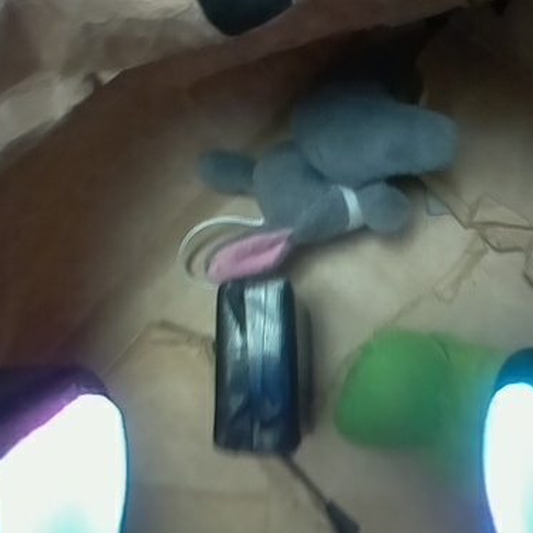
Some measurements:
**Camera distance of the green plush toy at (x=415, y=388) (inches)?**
5.2 inches

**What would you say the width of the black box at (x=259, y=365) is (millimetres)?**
23 millimetres

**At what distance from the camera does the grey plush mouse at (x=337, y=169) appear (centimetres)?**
13.7 centimetres

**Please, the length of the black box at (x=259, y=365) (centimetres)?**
4.7 centimetres

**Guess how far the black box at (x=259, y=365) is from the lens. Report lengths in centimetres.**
12.7 centimetres

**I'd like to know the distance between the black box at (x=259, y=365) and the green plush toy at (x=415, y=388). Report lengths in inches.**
1.8 inches

